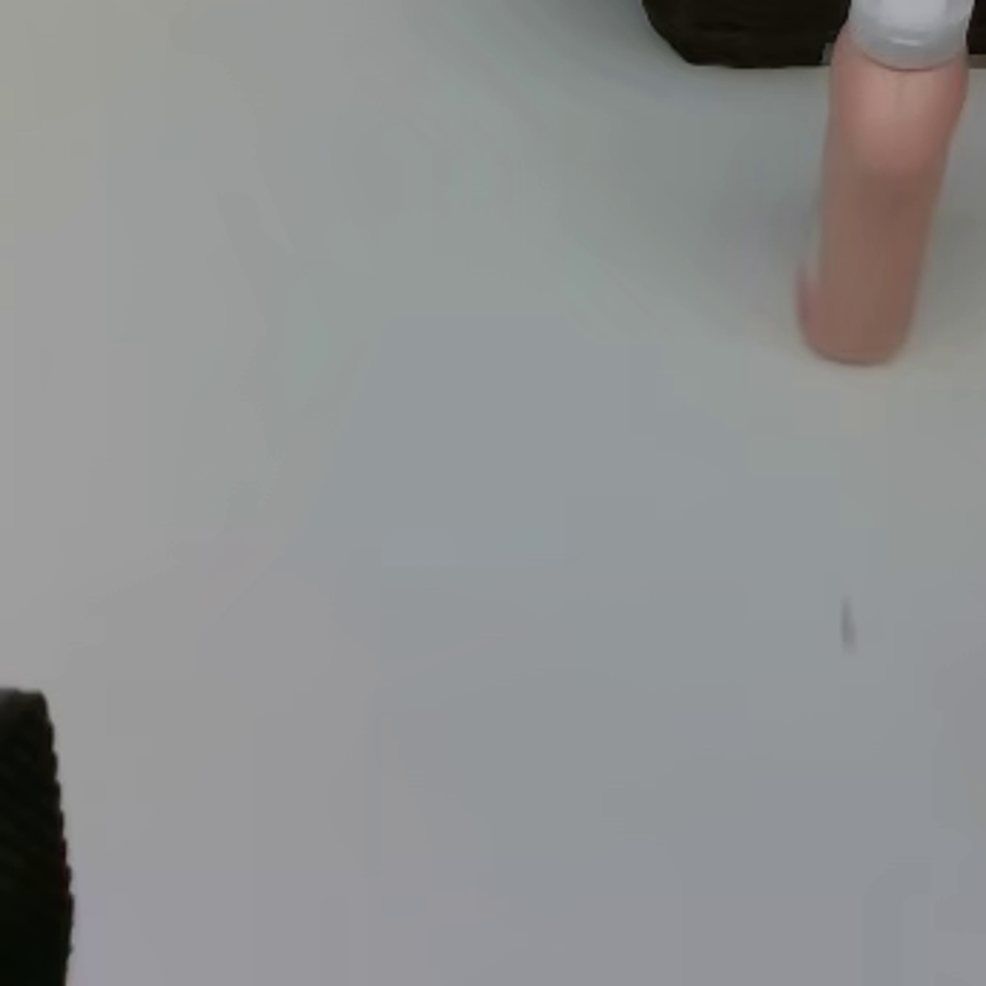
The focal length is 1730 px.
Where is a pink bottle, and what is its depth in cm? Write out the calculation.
Position in the image: (898, 55)
Edge pixels: (826, 136), (946, 153)
Span in the image = sqrt((946 - 826)**2 + (153 - 136)**2) = 121 px
Actual span ~ 2.8 cm
Depth = focal length * actual span / span in the image = 1730 * 2.8 / 121 = 40.0 cm
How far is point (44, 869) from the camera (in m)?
0.117
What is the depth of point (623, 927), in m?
0.366
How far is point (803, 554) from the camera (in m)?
0.427
